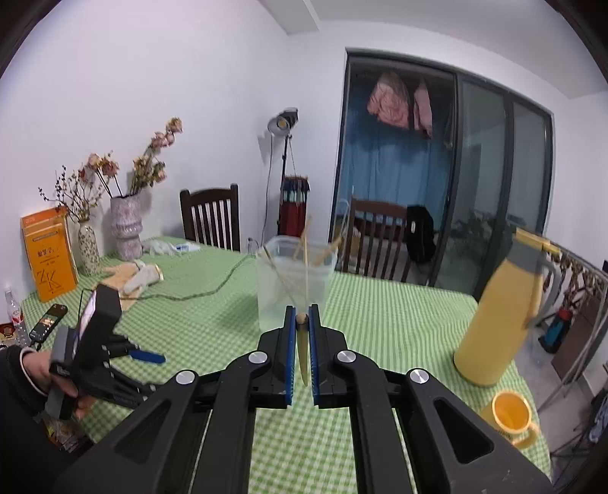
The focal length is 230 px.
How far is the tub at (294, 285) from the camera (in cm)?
45.4
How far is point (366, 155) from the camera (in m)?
3.007
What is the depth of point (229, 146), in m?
1.418
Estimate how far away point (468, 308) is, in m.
0.614
